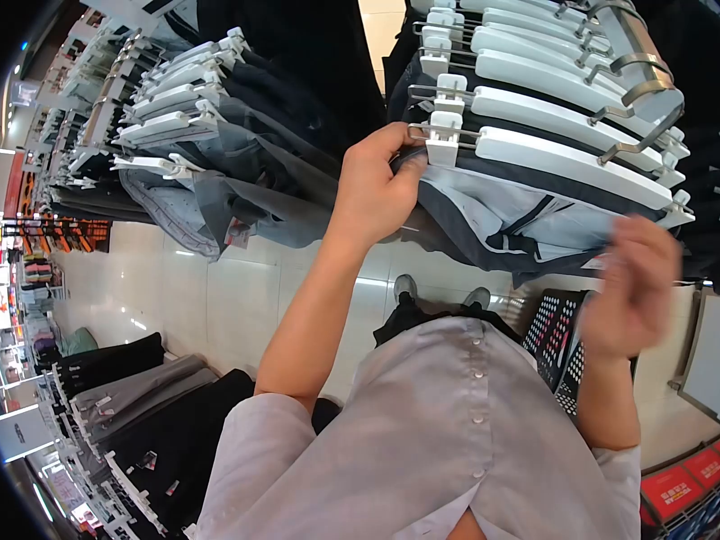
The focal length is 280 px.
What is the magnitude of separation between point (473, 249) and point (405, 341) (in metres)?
0.206

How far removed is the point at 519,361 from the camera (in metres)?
0.317

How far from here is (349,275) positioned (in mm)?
246

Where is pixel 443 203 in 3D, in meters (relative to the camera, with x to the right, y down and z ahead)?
(0.085, -0.068, 0.268)

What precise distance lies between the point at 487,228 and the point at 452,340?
165mm

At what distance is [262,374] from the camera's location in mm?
284

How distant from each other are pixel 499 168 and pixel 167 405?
1.740 metres

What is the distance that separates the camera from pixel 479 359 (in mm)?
325

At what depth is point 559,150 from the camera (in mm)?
145

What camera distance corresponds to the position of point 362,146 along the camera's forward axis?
197 mm

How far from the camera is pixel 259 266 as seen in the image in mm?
1556

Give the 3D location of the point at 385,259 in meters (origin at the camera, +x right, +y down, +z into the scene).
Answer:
(0.124, -0.050, 1.345)

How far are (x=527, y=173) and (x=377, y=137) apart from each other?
0.422 feet

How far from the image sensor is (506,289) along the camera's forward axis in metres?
1.219

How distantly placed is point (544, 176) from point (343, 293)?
21.1cm

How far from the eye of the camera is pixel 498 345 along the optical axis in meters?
0.353

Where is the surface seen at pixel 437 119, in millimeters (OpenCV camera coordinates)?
(55, -112, 176)
